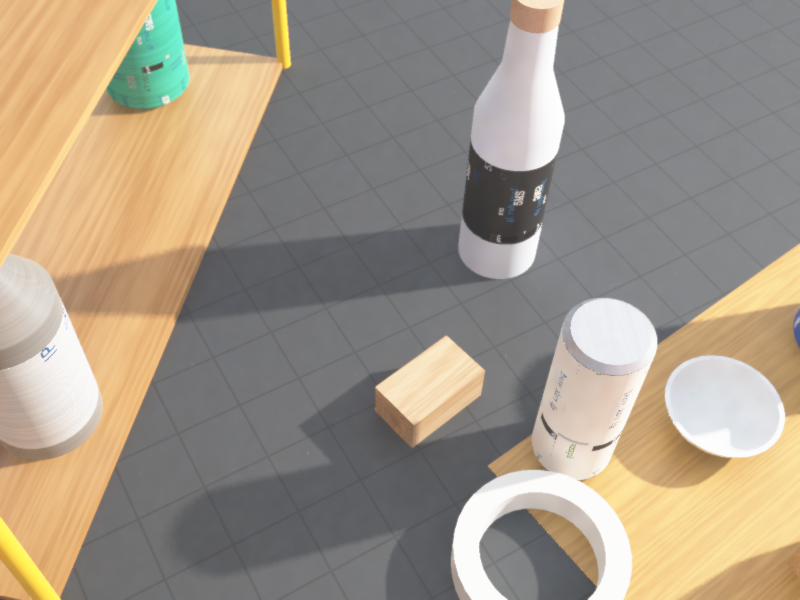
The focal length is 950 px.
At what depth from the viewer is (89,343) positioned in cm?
66.7

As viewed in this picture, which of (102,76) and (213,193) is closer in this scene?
(102,76)

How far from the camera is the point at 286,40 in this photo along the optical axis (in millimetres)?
841

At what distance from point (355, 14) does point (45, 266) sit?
394 millimetres

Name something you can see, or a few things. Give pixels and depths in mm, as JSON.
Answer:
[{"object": "bowl", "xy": [724, 406], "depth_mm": 651}, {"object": "bottle", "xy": [513, 147], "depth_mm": 612}]

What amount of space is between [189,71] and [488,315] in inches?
14.38

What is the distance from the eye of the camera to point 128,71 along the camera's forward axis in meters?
0.776

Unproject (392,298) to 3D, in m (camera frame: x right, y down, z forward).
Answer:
(-0.006, -0.001, 0.706)

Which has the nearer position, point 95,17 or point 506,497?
point 95,17

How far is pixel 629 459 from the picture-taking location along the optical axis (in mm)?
629

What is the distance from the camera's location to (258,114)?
0.815m

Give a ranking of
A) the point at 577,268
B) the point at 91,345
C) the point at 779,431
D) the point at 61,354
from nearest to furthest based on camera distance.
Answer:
the point at 61,354 < the point at 779,431 < the point at 91,345 < the point at 577,268

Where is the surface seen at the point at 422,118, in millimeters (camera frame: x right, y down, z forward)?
(20, -159, 827)

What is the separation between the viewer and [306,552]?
1.917 ft

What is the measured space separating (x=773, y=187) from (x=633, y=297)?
17.9cm

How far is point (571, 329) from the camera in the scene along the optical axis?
0.527 meters

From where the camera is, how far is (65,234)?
2.386 ft

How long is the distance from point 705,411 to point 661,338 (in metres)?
0.067
